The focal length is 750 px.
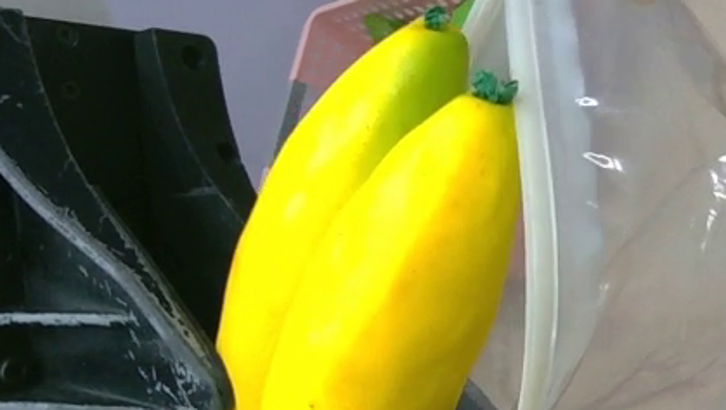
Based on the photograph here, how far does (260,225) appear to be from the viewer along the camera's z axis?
15.7 cm

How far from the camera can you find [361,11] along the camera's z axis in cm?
65.0

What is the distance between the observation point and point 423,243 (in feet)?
0.390

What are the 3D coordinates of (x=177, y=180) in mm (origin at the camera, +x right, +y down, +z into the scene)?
(-52, -7, 234)

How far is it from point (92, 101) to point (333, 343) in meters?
0.140

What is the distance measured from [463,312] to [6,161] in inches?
4.85

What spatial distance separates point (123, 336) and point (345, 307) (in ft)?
0.268

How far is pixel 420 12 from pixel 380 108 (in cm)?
48.7

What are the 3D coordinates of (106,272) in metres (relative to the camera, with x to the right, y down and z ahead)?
(-0.058, 0.016, 0.189)

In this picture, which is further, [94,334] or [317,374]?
[94,334]

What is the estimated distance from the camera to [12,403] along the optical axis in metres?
0.199

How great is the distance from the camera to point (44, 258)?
8.11 inches

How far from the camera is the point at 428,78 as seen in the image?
0.139m

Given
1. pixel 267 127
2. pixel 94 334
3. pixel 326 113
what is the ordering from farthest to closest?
pixel 267 127 → pixel 94 334 → pixel 326 113

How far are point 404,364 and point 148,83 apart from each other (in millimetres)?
150

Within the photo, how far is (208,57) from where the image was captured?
251 mm

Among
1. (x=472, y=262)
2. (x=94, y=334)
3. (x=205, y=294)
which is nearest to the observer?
(x=472, y=262)

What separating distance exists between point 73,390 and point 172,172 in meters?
0.067

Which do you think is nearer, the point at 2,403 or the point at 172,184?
the point at 2,403

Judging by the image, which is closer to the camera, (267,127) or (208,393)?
(208,393)

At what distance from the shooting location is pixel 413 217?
0.119m

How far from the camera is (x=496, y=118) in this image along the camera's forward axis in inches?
4.77

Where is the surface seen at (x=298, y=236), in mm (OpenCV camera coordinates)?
(-11, 6, 146)
